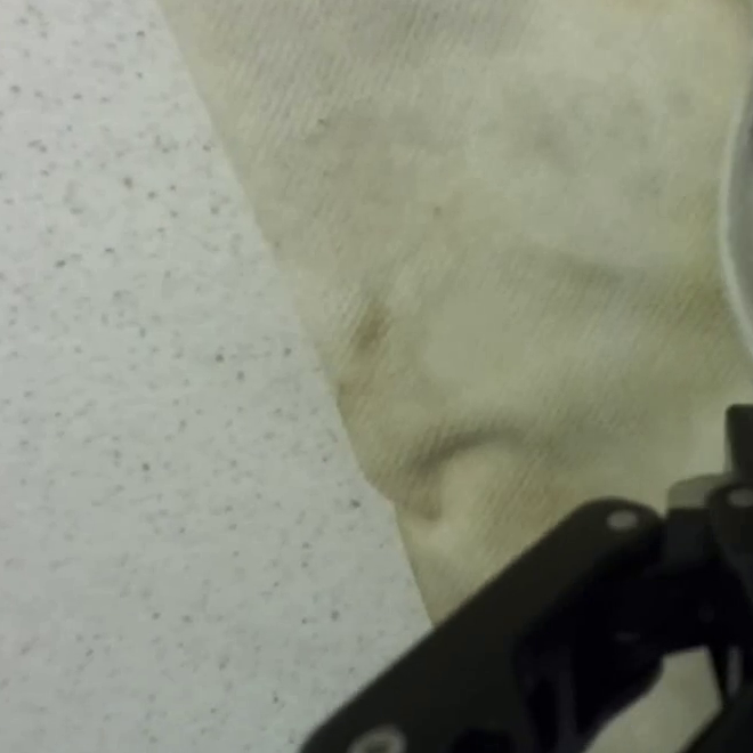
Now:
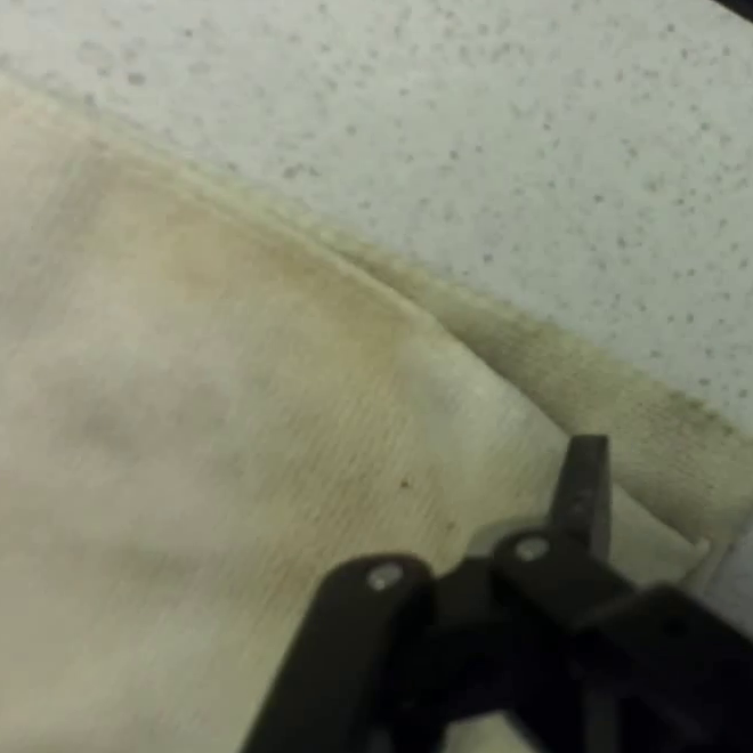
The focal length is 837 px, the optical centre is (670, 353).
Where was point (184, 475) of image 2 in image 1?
[614, 189]
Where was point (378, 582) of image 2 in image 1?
on the gripper
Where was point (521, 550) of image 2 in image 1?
on the gripper
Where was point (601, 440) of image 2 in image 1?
on the gripper
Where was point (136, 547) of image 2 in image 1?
[573, 254]
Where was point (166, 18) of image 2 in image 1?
out of view
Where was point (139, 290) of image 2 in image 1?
[584, 7]
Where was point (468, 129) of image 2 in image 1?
out of view
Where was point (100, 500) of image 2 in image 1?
[547, 209]
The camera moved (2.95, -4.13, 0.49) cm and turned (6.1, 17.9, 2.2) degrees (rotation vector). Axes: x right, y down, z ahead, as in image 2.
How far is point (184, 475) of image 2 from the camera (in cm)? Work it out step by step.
In image 1: (614, 189)
Lens distortion: small
Without the rotation = (614, 189) rotated by (-6.1, -17.9, -2.2) degrees = (334, 280)
Shift in y = 280 − 475 = -195 px
Pixels from centre = 280 − 353 = -73 px
Depth = (focal length × move down − pixels from centre × move ahead) ÷ shift = (837 × (-4.13) − (-73) × 0.49) ÷ (-195) = (-3456.81 − (-35.77)) ÷ (-195) = -3421.04 ÷ (-195) = 17.5 cm
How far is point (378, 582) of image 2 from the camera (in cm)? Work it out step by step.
In image 1: it moves with the camera, so can't triangulate
Depth by eye ≈ 10.5 cm
